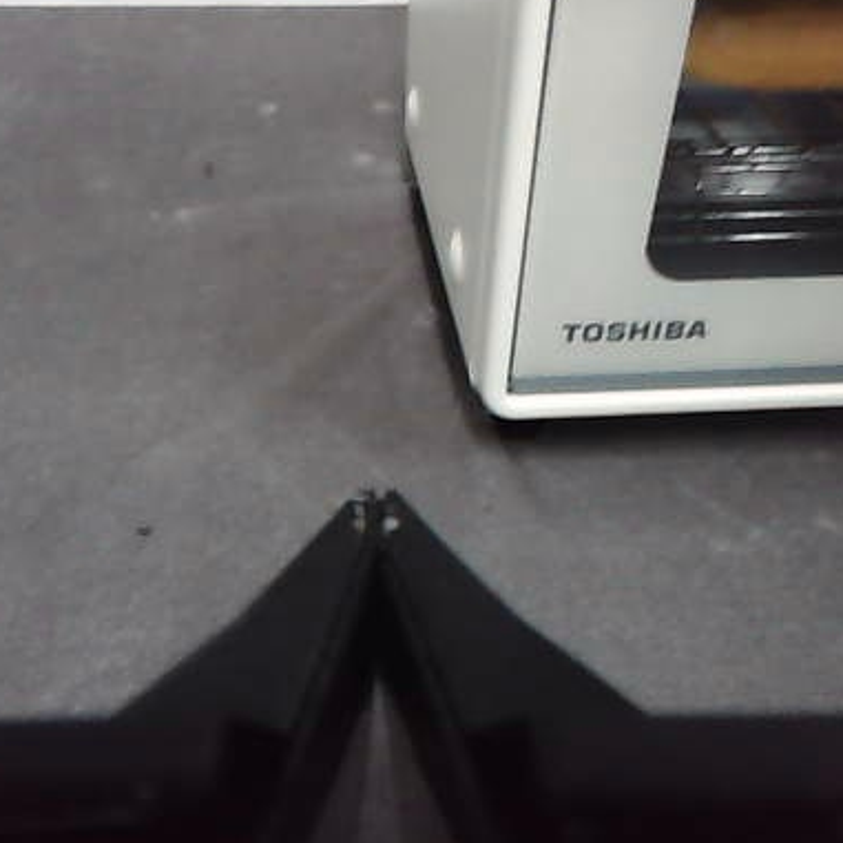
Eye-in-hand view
Q: Which way, and how far, should the hand shift sideways to be centered on the cream-white boxy oven seen at <760, 65>, in millimetres? Use signs: + is right.
A: 89
Q: Tell me whether the jaws would still fall short of the cream-white boxy oven seen at <760, 65> once pushed 60 mm along their axis. (Y/N)
A: Y.
